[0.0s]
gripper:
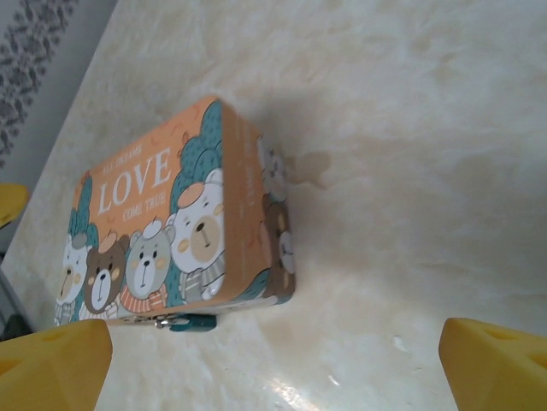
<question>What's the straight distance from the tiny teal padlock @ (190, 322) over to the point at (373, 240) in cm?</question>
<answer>Around 13.8 cm</answer>
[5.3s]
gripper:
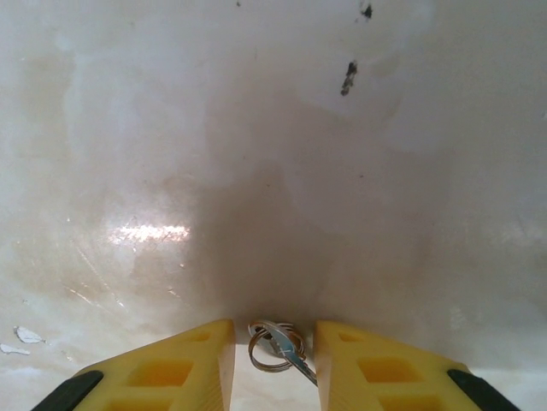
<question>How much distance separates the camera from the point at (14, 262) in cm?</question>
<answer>Around 9.4 cm</answer>
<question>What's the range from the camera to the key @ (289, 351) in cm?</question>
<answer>Around 8.9 cm</answer>
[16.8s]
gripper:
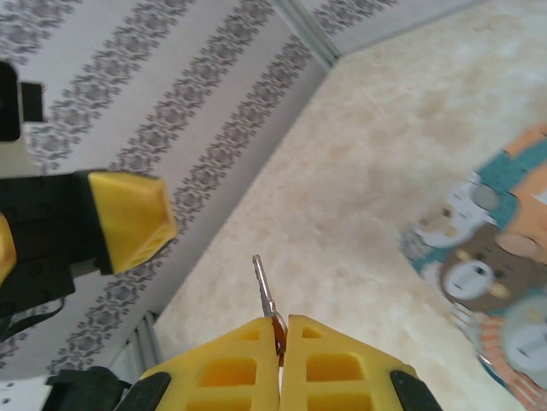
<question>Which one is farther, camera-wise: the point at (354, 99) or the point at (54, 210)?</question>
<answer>The point at (354, 99)</answer>
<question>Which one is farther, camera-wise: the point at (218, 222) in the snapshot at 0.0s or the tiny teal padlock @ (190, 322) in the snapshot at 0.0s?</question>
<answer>The tiny teal padlock @ (190, 322) in the snapshot at 0.0s</answer>
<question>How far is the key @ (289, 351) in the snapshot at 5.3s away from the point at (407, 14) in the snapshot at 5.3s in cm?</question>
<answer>Around 8.1 cm</answer>
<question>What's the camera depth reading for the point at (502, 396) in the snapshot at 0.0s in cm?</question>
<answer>Around 7.1 cm</answer>
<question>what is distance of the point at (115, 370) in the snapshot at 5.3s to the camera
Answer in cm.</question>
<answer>Around 6.4 cm</answer>
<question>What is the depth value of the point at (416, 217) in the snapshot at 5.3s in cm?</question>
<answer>Around 7.5 cm</answer>
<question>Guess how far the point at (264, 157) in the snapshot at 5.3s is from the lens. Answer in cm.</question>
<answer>Around 7.4 cm</answer>
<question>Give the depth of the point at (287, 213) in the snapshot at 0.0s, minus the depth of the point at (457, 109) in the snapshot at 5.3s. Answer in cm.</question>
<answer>17.6 cm</answer>
